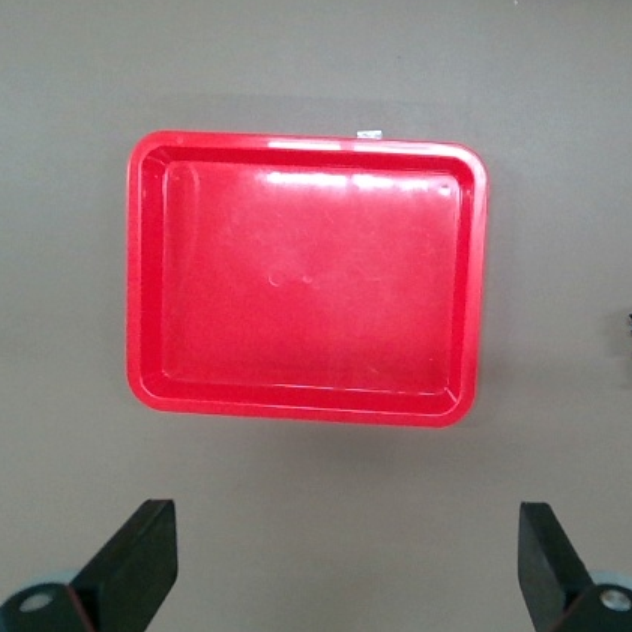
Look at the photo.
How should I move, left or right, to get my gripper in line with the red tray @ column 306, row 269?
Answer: left
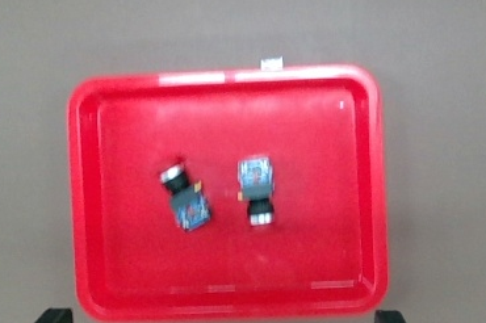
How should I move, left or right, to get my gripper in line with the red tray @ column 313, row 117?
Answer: right
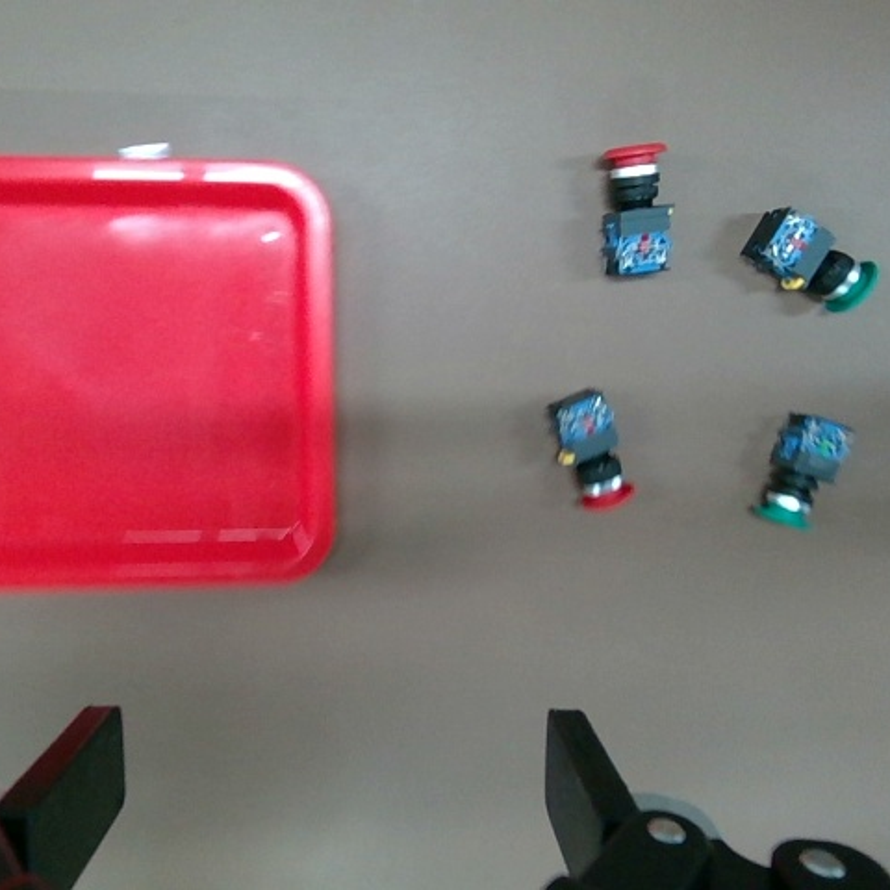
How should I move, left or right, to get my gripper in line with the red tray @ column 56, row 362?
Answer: left
